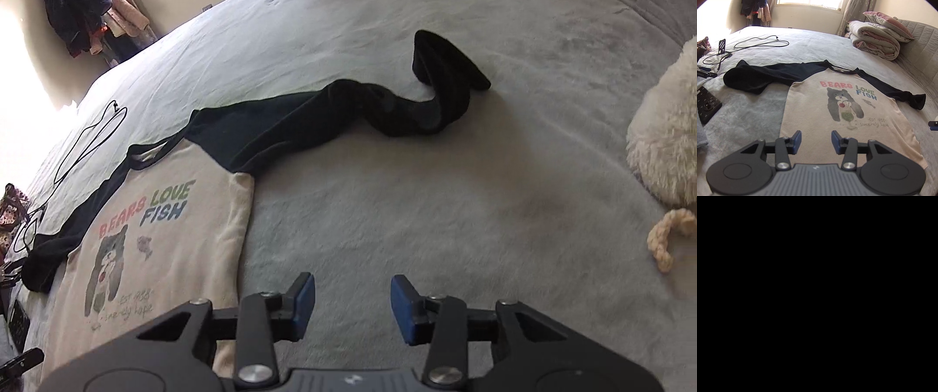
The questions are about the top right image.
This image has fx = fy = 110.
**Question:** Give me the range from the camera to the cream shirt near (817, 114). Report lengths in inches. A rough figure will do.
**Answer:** 9

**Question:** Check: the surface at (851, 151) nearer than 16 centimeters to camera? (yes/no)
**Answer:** Yes

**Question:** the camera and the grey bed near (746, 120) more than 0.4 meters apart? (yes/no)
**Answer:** No

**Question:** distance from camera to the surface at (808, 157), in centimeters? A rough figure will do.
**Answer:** 17

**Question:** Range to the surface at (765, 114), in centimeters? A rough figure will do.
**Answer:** 21

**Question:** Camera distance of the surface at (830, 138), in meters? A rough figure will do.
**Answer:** 0.20

